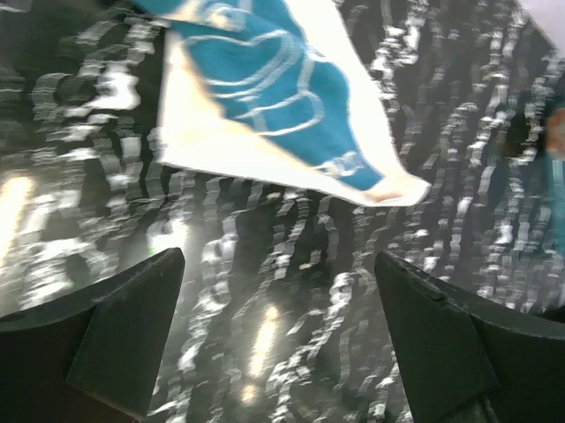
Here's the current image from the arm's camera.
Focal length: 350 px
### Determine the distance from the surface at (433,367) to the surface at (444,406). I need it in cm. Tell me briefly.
Approximately 1.0 cm.

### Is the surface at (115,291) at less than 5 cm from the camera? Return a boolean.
False

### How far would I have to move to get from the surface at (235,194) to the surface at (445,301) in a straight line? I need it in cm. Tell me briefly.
Looks like 27.8 cm.

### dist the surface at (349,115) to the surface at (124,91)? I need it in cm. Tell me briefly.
23.6 cm or so.

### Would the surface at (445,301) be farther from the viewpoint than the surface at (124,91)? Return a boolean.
False

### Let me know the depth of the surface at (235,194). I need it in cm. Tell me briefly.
Around 34.8 cm.

